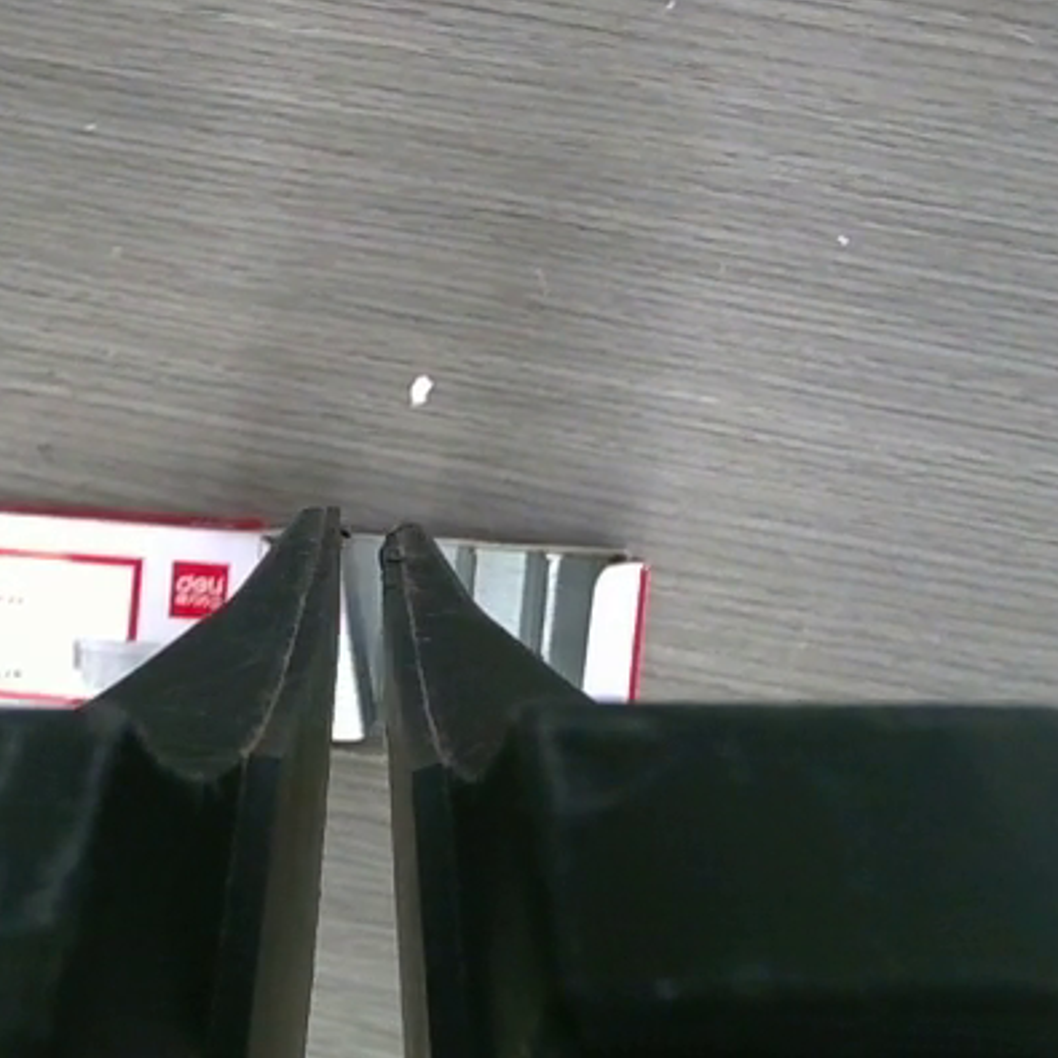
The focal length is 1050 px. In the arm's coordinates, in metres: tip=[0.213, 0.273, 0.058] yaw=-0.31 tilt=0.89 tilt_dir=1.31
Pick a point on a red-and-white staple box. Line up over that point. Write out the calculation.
Red-and-white staple box: at (65, 595)
Going straight down, the gripper lands at: (375, 522)
Gap right in the image ≈ -0.053 m
Gap up in the image ≈ -0.012 m
Image right, in the arm's axes = (cos(yaw), sin(yaw)) = (cos(-0.31), sin(-0.31)) = (0.952, -0.305)
Image up, in the arm's axes = (-sin(yaw), cos(yaw)) = (0.305, 0.952)
Move = gap right × image right + gap up × image up = -0.053 × (0.952, -0.305) + (-0.012) × (0.305, 0.952) = (-0.054, 0.005) m
New position = tip + move = (0.213, 0.273) + (-0.054, 0.005) = (0.159, 0.278) m
Distance to move = √((-0.054)² + 0.005²) = 0.054 m
Lined up before moving (within 0.02 m)? 0.054 ≥ 0.02, so no
